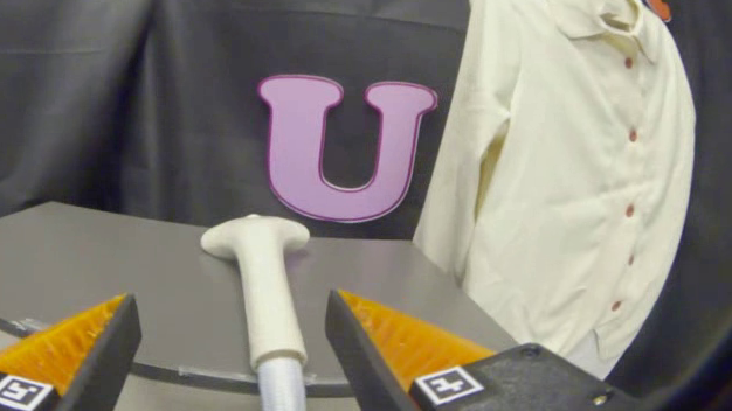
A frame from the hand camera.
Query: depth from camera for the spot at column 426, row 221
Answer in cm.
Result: Approximately 44.5 cm
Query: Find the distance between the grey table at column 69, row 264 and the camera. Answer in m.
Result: Approximately 0.268 m
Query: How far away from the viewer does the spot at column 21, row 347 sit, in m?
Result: Approximately 0.076 m
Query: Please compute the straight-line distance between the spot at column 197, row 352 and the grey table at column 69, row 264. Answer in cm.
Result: Approximately 17.7 cm
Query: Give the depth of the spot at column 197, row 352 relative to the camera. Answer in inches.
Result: Approximately 8.1 in
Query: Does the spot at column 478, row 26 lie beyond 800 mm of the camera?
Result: No
